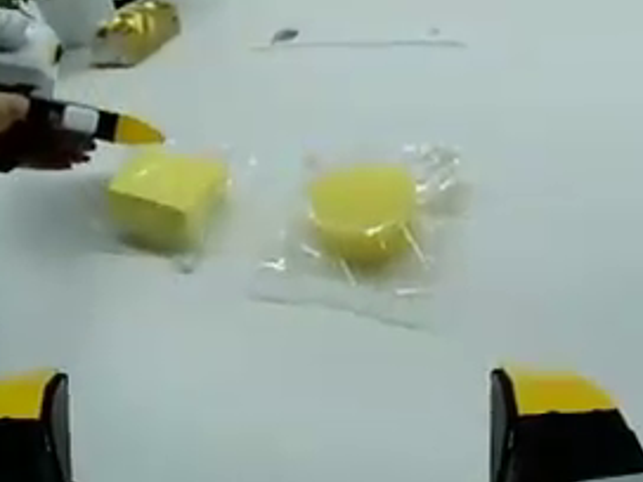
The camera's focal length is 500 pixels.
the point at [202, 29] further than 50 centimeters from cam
Yes.

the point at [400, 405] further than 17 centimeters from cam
Yes.

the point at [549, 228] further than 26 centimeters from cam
Yes.

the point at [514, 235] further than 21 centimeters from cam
Yes.

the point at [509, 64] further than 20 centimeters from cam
Yes.

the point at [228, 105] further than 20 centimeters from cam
Yes.

